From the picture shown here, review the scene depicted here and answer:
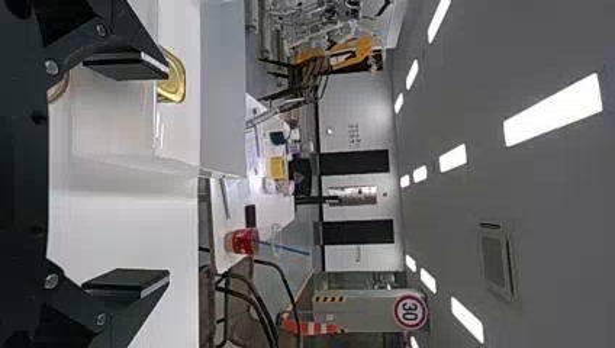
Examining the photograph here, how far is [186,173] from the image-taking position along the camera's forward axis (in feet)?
1.472

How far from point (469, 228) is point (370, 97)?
4606 millimetres

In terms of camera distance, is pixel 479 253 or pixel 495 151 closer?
pixel 495 151

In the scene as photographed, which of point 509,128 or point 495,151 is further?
point 495,151

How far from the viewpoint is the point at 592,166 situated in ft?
7.011

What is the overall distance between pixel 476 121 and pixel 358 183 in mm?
4220

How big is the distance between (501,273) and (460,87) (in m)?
2.418

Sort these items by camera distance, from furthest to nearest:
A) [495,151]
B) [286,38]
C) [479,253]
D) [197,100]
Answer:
[286,38], [479,253], [495,151], [197,100]

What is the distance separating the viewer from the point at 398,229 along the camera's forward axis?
24.593ft

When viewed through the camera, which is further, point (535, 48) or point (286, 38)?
point (286, 38)

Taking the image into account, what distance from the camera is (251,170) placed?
1177 millimetres

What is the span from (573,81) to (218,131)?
281.2cm

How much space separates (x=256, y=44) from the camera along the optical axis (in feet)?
12.767

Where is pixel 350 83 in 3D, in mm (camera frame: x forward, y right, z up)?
(7936, 969, 2257)

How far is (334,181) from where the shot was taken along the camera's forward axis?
801.0 cm

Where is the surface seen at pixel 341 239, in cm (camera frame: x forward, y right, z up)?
(768.5, 72.5, -164.0)

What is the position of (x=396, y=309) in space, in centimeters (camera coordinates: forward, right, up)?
(469.8, 127.2, -205.3)

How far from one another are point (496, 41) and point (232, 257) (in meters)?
3.647

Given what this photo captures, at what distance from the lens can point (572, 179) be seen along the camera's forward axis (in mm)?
2315

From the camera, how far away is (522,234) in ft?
9.639

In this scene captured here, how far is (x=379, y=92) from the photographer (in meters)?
7.824

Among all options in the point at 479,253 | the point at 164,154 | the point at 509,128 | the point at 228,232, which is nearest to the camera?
the point at 164,154

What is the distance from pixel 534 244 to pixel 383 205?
4961mm
